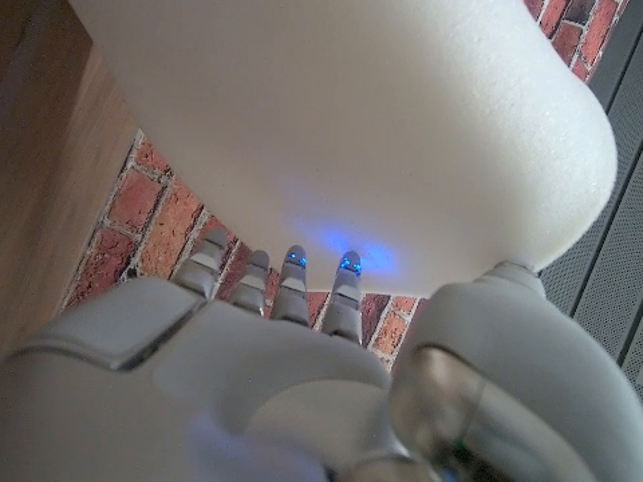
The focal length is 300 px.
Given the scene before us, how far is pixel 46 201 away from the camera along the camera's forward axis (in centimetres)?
34.1

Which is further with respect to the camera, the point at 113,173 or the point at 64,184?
the point at 113,173

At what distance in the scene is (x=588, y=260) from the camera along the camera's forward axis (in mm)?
1164

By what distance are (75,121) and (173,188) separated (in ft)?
0.589

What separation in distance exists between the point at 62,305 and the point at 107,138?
0.866ft

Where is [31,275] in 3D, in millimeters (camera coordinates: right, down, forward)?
(-357, 39, 367)

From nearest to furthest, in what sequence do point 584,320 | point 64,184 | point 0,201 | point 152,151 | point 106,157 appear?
point 0,201, point 64,184, point 106,157, point 152,151, point 584,320

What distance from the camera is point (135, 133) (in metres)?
0.489

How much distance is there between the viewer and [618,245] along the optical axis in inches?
44.84

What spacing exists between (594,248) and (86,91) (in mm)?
1586

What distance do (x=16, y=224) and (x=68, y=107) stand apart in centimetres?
12.4

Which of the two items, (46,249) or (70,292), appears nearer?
(46,249)

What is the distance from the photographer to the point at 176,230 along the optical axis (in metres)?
0.513

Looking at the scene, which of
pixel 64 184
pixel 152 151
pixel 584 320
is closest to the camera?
pixel 64 184

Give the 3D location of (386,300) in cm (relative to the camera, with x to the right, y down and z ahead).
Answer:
(14.1, 12.1, 64.4)

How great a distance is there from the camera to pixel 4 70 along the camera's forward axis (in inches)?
9.16

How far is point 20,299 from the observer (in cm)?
36.4

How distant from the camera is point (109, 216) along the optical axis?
48.6cm

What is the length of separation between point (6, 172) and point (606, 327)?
155.2 centimetres

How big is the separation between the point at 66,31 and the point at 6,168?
0.411 ft

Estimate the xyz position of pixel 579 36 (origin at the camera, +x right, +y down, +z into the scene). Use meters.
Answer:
(0.631, -0.461, 0.744)

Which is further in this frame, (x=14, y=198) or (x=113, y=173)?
(x=113, y=173)

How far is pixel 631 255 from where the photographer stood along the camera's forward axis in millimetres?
1092
